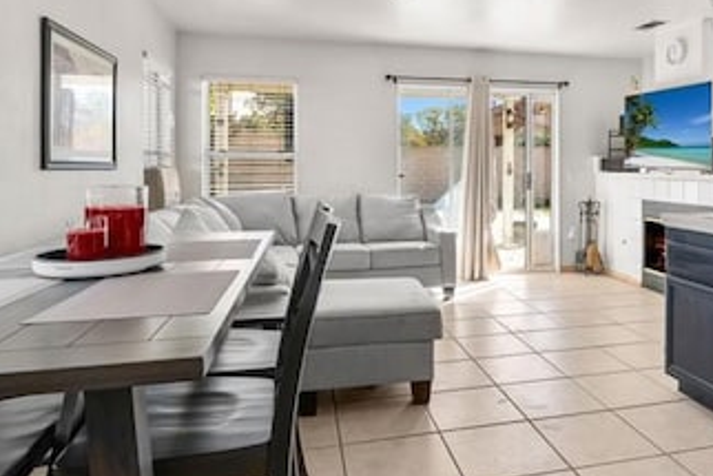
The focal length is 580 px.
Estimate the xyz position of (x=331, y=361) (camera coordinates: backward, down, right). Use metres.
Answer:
(-2.96, 0.57, -0.09)

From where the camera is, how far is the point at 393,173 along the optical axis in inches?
243

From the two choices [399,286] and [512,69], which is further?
[512,69]

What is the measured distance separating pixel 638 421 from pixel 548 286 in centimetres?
303

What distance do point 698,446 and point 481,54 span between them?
466 cm

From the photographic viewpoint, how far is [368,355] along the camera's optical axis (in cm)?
296

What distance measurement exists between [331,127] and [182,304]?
16.1ft

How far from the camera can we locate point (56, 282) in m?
1.63

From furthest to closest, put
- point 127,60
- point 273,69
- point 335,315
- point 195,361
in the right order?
point 273,69, point 127,60, point 335,315, point 195,361

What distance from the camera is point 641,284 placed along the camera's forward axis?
17.6 ft

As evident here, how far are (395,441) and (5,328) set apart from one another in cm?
179

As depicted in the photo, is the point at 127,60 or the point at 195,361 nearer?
the point at 195,361

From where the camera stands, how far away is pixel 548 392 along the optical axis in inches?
119

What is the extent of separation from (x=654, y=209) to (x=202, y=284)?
15.7 ft

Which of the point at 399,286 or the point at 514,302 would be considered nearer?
the point at 399,286

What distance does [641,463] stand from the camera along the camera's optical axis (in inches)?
89.7

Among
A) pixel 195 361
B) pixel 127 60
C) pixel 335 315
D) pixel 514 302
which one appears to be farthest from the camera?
pixel 514 302

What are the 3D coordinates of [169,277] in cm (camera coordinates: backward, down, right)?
(-162, 9, -45)

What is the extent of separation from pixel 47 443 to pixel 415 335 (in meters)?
1.73

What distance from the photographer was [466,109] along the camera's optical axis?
20.1ft

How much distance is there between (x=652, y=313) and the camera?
14.5 ft

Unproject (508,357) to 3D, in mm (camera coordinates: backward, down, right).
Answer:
(-3615, 721, 961)

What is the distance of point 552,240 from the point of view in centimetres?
642
